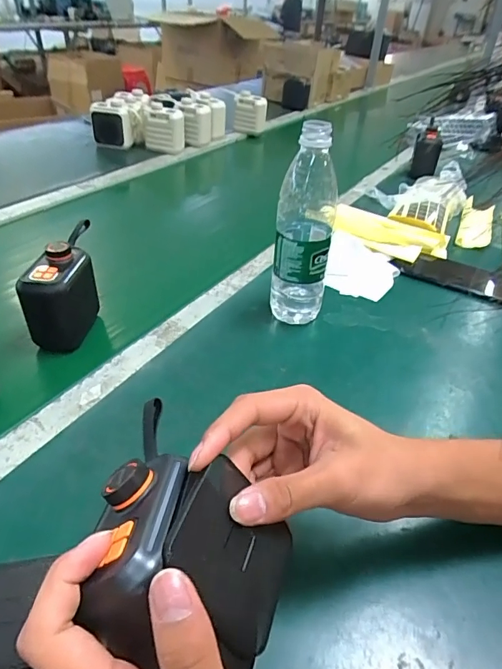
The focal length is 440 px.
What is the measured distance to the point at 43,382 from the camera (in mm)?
480

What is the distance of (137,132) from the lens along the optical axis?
3.384 ft

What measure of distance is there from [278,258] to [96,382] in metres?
0.240

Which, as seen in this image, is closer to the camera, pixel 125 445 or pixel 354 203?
pixel 125 445

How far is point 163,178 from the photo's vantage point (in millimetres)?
1018

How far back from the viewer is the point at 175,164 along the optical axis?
1033 millimetres

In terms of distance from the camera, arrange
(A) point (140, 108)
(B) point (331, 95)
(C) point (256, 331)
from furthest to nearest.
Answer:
(B) point (331, 95) > (A) point (140, 108) > (C) point (256, 331)

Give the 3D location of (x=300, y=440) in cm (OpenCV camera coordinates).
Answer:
(3.1, 6.6, 27.6)

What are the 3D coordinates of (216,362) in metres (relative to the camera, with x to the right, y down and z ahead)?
(-0.037, 0.030, 0.467)

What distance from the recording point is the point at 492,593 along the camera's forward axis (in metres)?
0.308

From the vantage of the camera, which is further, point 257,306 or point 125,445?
point 257,306

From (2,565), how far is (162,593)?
0.199 metres

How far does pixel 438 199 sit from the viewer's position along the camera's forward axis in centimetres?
79.9

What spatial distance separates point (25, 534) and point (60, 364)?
21.3cm

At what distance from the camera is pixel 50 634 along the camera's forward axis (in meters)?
0.169

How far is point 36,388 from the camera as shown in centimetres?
47.2

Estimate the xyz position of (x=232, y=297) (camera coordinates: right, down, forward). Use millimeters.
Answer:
(-24, -47, 571)

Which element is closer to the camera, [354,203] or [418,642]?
[418,642]

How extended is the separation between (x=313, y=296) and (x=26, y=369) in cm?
33.5

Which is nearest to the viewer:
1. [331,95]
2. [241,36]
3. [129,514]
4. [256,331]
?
[129,514]

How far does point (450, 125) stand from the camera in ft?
3.943

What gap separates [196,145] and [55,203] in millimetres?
454

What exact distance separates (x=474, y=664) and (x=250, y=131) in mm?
1234
